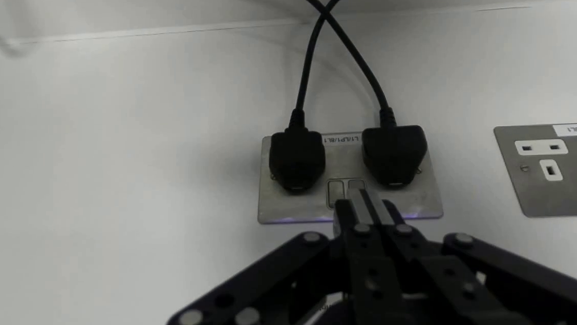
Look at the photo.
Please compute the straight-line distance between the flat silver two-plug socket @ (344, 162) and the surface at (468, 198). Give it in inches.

4.0

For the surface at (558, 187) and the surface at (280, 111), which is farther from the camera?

surface at (280, 111)

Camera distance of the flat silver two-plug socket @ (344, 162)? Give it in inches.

11.9

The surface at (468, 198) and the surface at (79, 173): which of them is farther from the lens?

surface at (79, 173)

